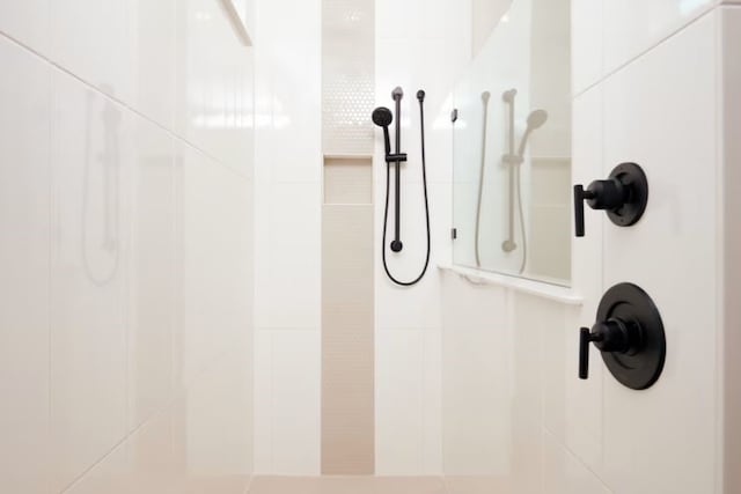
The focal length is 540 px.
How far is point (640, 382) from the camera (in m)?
0.91
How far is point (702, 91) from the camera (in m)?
0.78
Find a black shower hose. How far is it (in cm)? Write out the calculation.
Location: (427, 209)
Edges: (402, 286), (420, 98)
Span in the image = √((420 − 402)² + (286 − 98)²) = 189 px
Physical span ≈ 84.4 cm
Depth = focal length × physical span ÷ span in the image = 540 × 84.4 ÷ 189 = 241.1 cm
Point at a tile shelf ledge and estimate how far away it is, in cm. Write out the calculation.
Location: (516, 284)
Edges: (438, 266), (582, 300)
Span in the image = √((582 − 438)² + (300 − 266)²) = 148 px
Physical span ≈ 36.8 cm
Depth = focal length × physical span ÷ span in the image = 540 × 36.8 ÷ 148 = 134.3 cm
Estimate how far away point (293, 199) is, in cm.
242.3
